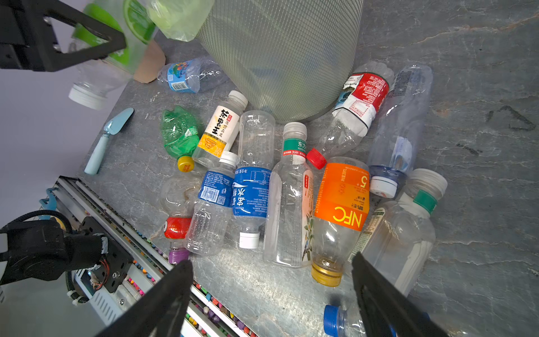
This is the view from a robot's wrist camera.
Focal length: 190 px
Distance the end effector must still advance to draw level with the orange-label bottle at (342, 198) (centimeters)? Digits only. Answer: 14.0
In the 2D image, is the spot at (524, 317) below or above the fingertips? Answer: below
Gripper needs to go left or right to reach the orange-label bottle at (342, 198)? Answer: right
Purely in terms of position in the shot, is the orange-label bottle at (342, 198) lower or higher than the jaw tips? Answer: higher
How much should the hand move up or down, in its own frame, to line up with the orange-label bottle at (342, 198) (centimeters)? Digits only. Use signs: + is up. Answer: -6.4
